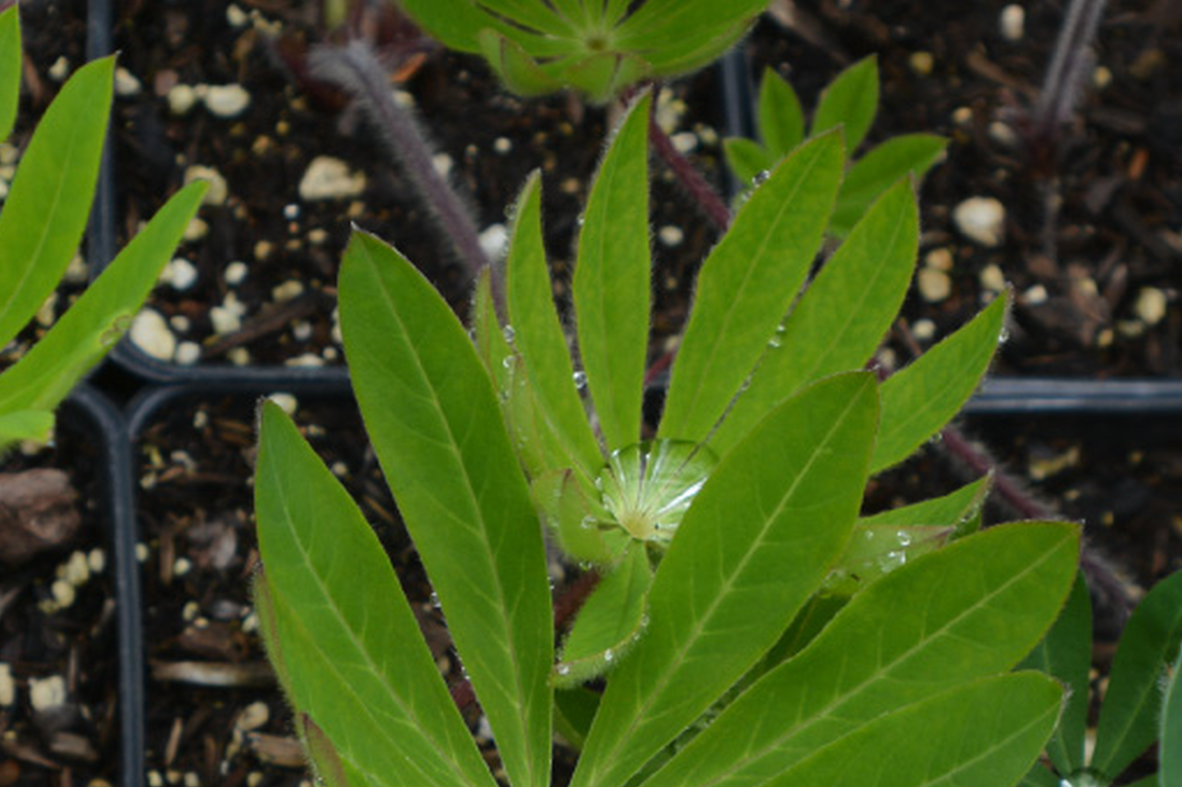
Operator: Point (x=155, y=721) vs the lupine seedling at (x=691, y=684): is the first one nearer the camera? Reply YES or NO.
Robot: NO
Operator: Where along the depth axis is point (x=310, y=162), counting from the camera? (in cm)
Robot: Its depth is about 27.8 cm.
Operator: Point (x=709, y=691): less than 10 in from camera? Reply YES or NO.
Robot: YES
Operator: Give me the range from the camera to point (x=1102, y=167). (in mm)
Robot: I'd say 288 mm.
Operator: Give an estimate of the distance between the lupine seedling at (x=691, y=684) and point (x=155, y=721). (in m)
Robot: Roughly 0.094 m.
